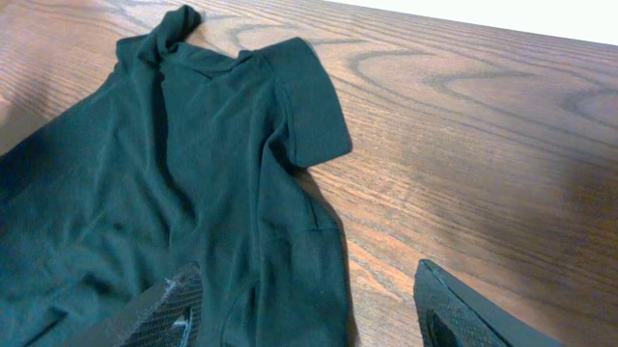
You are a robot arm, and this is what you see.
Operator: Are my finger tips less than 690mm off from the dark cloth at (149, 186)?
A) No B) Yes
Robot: B
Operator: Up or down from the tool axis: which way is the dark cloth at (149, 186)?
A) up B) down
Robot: B
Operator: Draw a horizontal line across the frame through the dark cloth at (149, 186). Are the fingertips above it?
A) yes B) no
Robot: B
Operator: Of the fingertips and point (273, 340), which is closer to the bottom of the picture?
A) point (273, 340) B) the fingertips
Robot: A
